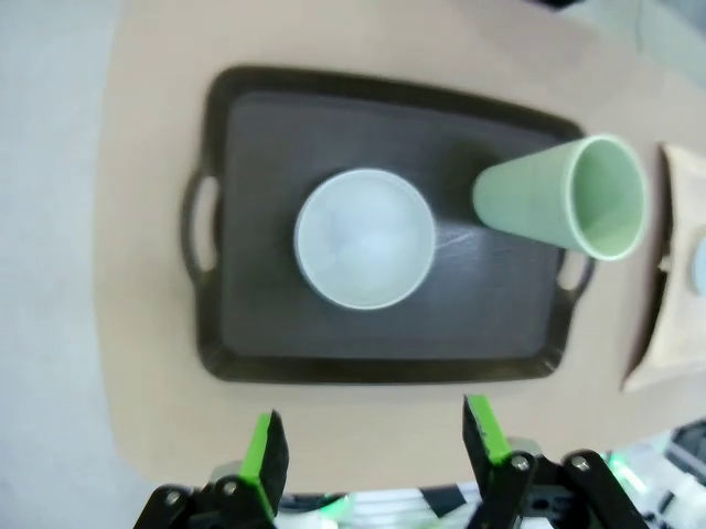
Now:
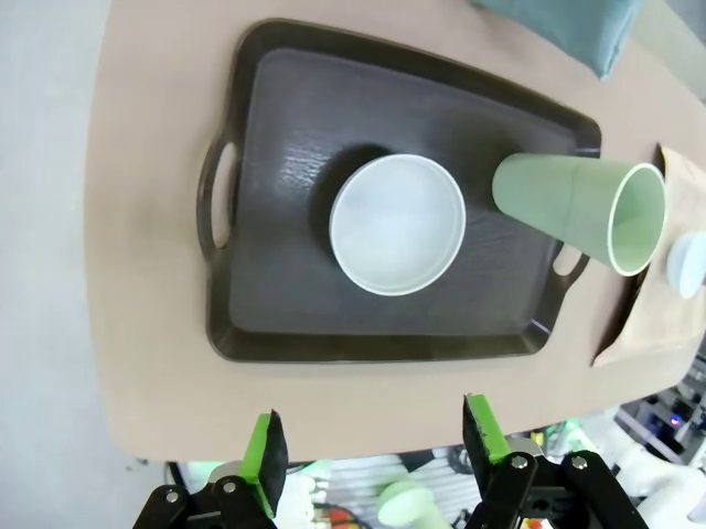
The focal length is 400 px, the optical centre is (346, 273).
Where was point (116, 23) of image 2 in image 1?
[111, 81]
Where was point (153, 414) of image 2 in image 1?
[155, 434]
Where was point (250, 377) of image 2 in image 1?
[246, 400]
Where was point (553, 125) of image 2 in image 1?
[531, 134]
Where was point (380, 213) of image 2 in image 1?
[353, 232]
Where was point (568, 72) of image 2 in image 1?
[542, 81]
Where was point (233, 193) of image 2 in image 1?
[216, 221]
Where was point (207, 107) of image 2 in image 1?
[190, 147]
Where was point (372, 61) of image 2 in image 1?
[333, 93]
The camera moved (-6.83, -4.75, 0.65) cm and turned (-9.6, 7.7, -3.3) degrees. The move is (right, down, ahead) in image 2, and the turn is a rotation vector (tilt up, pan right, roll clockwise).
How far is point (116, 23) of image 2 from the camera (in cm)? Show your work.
Same point in image 1: (111, 81)
Lens distortion: too large to triangulate
Depth: about 22.7 cm
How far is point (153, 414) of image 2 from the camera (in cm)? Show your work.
Same point in image 1: (155, 434)
Lens distortion: too large to triangulate
Depth: about 36.6 cm
